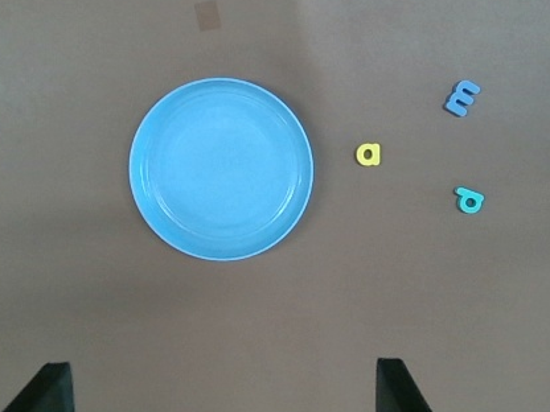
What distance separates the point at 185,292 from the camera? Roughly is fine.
60cm.

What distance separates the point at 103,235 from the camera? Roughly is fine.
58cm.

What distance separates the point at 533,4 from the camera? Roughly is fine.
54cm.

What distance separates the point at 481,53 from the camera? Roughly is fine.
55cm.

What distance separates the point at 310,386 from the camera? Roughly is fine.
62cm.

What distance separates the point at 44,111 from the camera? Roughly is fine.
55cm.

